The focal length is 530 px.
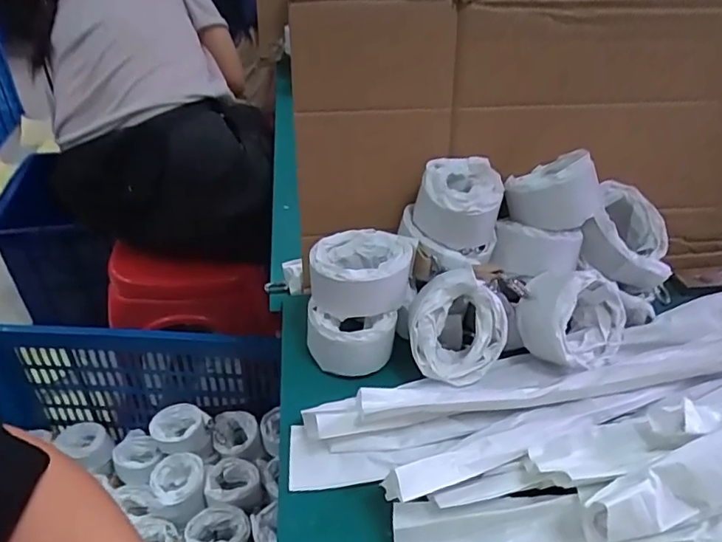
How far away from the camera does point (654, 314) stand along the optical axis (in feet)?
1.851

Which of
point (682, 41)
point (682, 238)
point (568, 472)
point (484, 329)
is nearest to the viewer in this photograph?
point (568, 472)

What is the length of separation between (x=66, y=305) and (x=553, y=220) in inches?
56.62

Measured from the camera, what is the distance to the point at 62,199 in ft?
3.947

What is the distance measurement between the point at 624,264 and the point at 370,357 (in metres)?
0.281

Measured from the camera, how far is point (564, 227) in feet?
1.733

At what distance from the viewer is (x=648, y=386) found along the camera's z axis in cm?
46.3

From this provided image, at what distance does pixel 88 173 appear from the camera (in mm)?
1061

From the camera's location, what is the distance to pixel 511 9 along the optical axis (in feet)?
1.632

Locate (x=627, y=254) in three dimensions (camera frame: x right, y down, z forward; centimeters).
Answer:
(27.4, -1.7, 54.5)

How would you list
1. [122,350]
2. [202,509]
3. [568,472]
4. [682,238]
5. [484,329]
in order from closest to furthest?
[568,472] < [484,329] < [682,238] < [202,509] < [122,350]

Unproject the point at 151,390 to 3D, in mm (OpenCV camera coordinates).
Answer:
(-432, 246, 1093)

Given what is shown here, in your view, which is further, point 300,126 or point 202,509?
point 202,509

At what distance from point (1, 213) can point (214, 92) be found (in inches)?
28.77

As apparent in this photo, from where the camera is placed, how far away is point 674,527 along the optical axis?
1.141 feet

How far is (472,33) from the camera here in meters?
0.498

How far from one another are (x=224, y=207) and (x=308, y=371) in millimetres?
618

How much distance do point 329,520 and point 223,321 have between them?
2.346 feet

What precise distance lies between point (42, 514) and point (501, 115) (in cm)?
53.3

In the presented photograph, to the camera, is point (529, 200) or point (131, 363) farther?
point (131, 363)

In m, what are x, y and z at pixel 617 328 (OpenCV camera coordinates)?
(0.252, 0.057, 0.521)

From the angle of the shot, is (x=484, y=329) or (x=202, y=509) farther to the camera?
(x=202, y=509)

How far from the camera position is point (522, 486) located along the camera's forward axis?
38.8 cm
